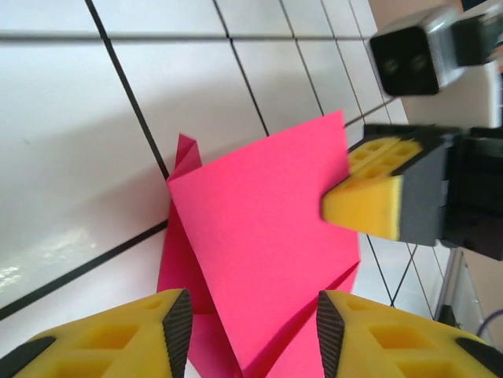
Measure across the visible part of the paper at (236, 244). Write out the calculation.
Real size ≈ 11.0 cm
Edge pixels: (163, 244), (358, 244)
Apparent size = 358 - 163 = 195 px
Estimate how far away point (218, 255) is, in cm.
13.0
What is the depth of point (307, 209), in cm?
15.5
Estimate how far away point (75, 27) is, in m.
0.150
